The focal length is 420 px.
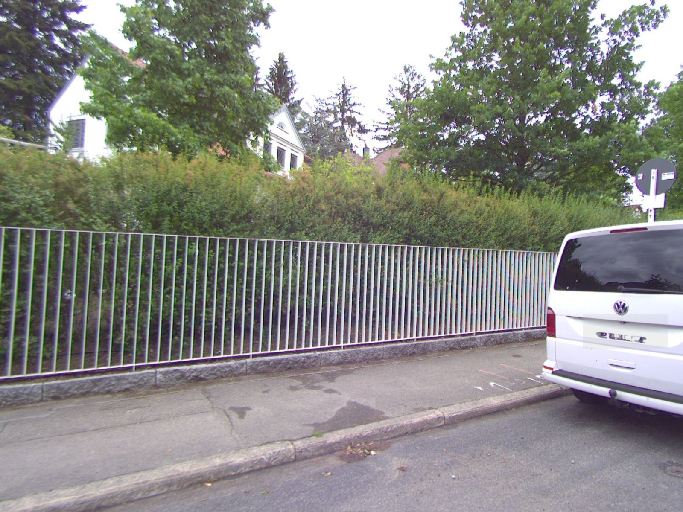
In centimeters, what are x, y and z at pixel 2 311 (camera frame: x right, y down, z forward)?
(-344, 54, 441)

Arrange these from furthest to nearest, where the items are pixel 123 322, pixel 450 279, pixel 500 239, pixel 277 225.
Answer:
pixel 500 239 > pixel 450 279 > pixel 277 225 > pixel 123 322

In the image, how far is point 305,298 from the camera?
19.8 feet

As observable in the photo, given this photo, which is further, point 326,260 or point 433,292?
point 433,292

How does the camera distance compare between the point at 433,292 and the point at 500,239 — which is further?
the point at 500,239

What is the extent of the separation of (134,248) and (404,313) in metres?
3.87

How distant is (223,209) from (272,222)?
72 cm

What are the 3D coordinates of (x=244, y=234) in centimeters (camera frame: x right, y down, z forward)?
(-126, -27, 554)

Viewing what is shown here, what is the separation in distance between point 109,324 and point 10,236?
1.39 metres

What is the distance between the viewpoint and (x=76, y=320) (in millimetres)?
5031

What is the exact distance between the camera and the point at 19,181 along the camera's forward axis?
4.43m

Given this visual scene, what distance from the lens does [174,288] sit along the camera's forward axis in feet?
16.8

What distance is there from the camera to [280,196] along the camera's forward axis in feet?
19.5

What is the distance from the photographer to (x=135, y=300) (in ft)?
17.0

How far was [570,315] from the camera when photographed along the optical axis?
4.25 metres

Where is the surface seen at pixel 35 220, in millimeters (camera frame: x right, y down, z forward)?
(-3130, -348, 4432)

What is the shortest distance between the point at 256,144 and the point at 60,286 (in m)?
2.95

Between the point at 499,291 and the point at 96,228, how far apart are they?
6.37 meters

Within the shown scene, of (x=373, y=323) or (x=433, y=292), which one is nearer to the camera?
(x=373, y=323)

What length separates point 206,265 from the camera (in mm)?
5261

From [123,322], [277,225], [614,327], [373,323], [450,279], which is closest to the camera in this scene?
[614,327]

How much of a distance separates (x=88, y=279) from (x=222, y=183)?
189cm

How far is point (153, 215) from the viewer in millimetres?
5188
